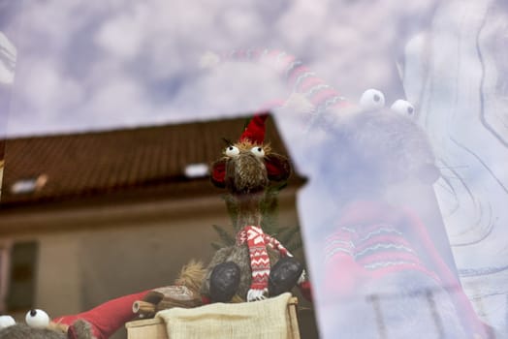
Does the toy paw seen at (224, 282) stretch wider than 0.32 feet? no
